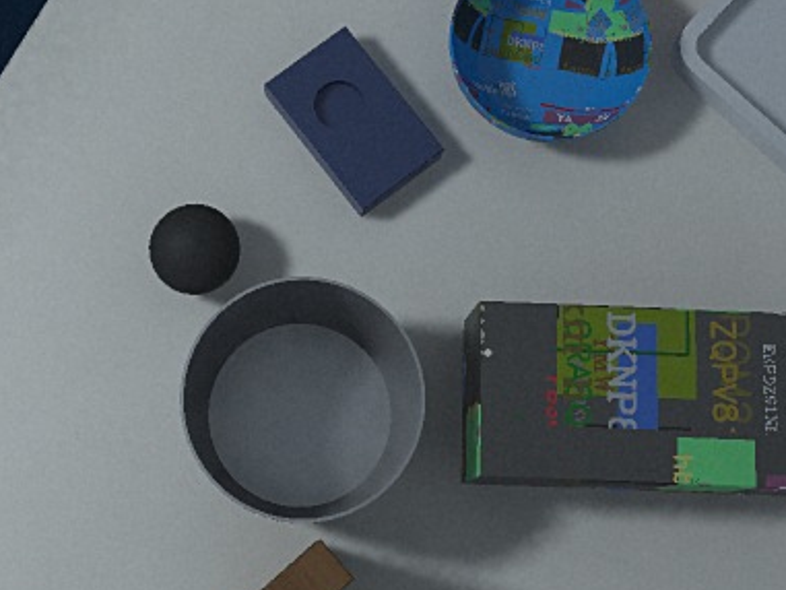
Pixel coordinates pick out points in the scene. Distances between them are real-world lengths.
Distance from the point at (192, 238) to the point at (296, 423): 10 cm
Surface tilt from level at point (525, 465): 0 deg
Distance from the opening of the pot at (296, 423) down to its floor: 8 cm
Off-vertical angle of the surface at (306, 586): 90 deg
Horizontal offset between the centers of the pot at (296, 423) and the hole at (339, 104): 15 cm
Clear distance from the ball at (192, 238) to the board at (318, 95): 5 cm
